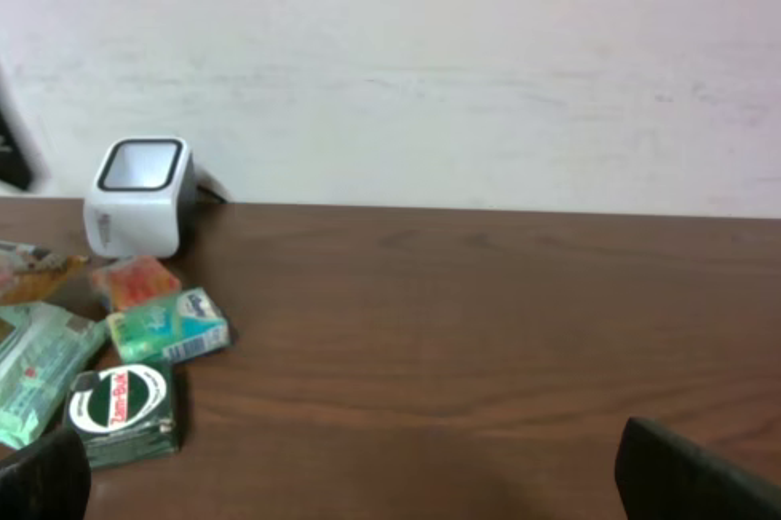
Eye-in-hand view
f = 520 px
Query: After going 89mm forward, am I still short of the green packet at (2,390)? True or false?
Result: true
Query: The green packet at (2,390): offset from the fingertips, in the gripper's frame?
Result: The gripper should go 201mm to the left, 110mm down and 175mm forward.
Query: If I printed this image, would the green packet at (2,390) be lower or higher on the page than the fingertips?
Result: The green packet at (2,390) is higher in the image.
